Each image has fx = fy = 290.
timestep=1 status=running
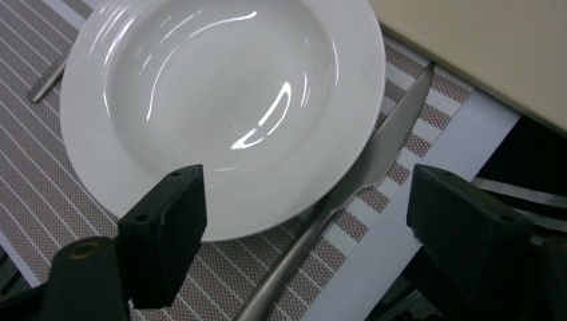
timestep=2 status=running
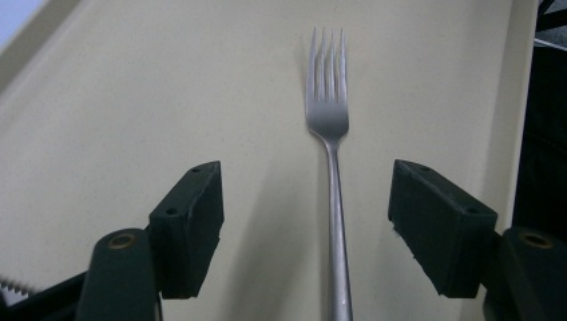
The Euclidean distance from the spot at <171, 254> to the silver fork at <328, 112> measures 12 cm.
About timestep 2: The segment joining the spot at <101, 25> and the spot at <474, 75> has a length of 23 cm.
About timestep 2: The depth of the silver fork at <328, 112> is 16 cm.
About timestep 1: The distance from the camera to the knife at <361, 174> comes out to 19 cm.
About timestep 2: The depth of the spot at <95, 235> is 13 cm.
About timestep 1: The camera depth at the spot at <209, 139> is 21 cm.
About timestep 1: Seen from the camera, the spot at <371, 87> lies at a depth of 17 cm.
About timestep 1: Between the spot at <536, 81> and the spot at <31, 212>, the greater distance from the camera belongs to the spot at <31, 212>.
